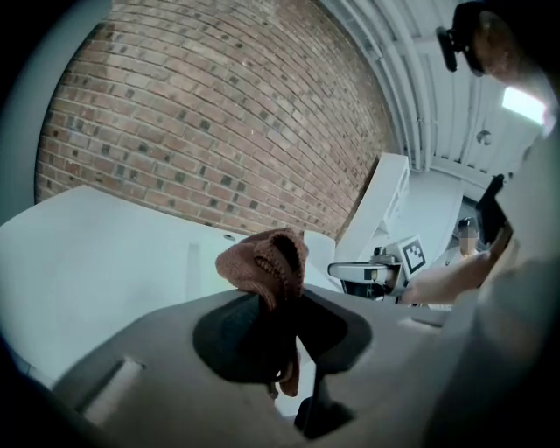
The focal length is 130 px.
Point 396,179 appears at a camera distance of ninety-two centimetres.
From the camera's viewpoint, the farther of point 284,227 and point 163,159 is point 284,227.
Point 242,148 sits fifty-four centimetres from the camera.
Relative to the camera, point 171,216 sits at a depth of forty-eight centimetres.
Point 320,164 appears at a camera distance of eighty-one centimetres.
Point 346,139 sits eighty-three centimetres from the camera.
